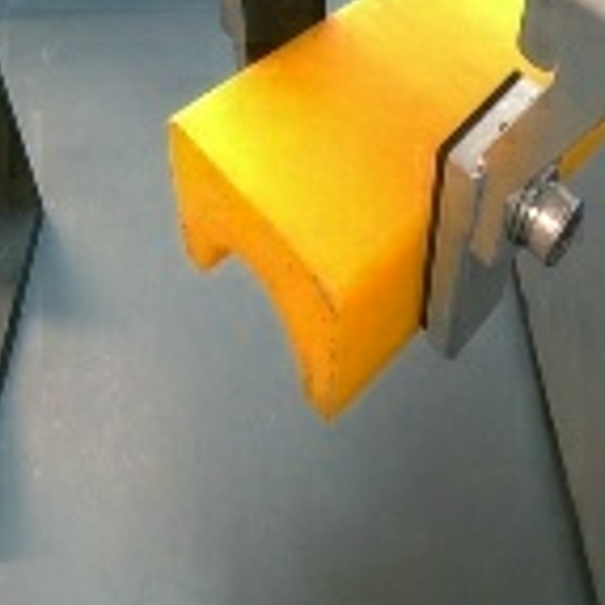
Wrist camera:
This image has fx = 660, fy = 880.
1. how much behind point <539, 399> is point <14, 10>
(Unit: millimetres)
Approx. 160 mm
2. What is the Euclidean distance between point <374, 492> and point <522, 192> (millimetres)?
Approx. 132 mm
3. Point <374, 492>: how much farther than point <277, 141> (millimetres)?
Approx. 96 mm
